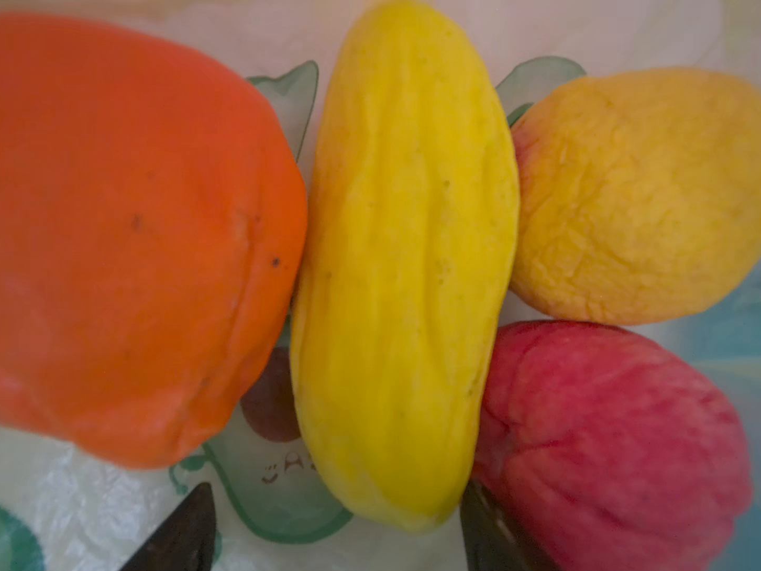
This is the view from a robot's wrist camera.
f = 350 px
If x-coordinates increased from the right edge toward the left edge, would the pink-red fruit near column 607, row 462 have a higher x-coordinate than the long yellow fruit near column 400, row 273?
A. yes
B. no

B

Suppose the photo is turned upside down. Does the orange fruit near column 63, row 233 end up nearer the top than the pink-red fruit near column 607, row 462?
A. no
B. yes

A

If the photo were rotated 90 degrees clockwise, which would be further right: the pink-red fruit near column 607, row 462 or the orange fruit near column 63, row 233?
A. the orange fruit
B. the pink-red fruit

A

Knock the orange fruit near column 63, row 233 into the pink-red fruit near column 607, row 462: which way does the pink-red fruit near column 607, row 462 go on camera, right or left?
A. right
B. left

A

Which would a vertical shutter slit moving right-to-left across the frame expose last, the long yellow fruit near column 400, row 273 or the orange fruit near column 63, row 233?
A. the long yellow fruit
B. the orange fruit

B

